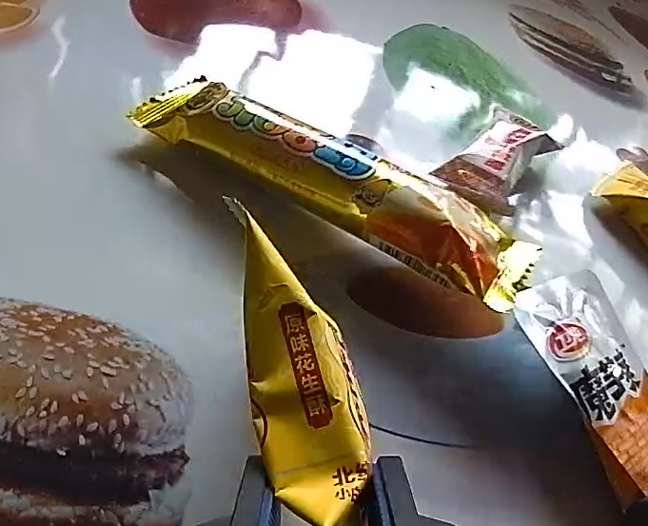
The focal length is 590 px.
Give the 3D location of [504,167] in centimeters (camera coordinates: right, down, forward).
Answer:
(6.5, -3.5, 20.3)

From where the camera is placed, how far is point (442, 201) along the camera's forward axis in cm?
16.3

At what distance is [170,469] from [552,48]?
324 millimetres

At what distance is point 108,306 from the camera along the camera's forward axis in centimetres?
15.1

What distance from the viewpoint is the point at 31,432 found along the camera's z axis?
126 mm

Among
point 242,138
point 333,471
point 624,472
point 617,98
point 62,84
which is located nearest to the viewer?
point 333,471

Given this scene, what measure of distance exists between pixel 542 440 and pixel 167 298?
0.381ft

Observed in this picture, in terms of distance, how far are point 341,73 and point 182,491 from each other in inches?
7.23

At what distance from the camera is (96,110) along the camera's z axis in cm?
19.6

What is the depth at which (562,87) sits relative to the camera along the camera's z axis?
298 mm

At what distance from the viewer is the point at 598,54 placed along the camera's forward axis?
350 millimetres

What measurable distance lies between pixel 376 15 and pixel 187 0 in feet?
0.318

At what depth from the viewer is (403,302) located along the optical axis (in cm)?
17.7

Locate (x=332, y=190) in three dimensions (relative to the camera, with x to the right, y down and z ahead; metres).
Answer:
(0.002, -0.021, 0.166)

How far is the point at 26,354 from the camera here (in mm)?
137

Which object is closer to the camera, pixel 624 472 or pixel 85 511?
pixel 85 511

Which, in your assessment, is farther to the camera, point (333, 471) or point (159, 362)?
point (159, 362)
